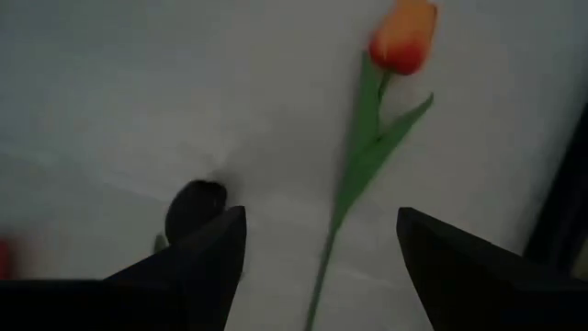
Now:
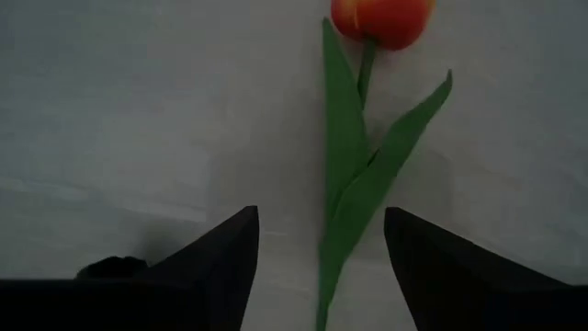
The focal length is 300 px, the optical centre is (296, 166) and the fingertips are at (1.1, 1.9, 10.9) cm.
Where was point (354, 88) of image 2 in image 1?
[375, 94]
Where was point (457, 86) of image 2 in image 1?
[436, 103]
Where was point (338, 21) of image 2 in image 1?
[375, 51]
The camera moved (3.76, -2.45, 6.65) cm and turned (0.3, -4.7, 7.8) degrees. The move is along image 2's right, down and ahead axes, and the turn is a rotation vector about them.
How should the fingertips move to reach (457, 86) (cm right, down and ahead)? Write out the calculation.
Same point in image 1: (436, 103)
Lens distortion: small, but there's too little parallax to triangulate reliably
Depth by eye ≈ 12.1 cm
Right of the camera = (x - centre x) * depth / focal length = (457 - 296) * 12.1 / 300 = 6.5 cm
Down from the camera = (y - centre y) * depth / focal length = (86 - 166) * 12.1 / 300 = -3.2 cm
Offset = (right, down, depth) - fingertips = (6.5, -3.2, 12.1) - (1.1, 1.9, 10.9) = (5.4, -5.1, 1.2) cm
If I closed now, would that point be between the fingertips? no
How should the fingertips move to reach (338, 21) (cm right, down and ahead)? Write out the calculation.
Same point in image 1: (375, 51)
Lens distortion: small
Without the rotation = (375, 51) rotated by (-0.3, 4.7, -7.8) degrees = (385, 39)
Disparity in x = 385 - 338 = 47 px
Pixels from centre = 385 - 296 = 89 px
Depth = (focal length * move right - pixels from centre * move ahead) / disparity = (300 * 3.76 - 89 * 6.65) / 47 = (1128 - 591.85) / 47 = 536.15 / 47 = 11.4 cm
Right of the camera = (x - centre x) * depth / focal length = (338 - 296) * 11.4 / 300 = 1.6 cm
Down from the camera = (y - centre y) * depth / focal length = (21 - 166) * 11.4 / 300 = -5.5 cm
Offset = (right, down, depth) - fingertips = (1.6, -5.5, 11.4) - (1.1, 1.9, 10.9) = (0.5, -7.4, 0.5) cm
If I closed now, would that point be between the fingertips? no
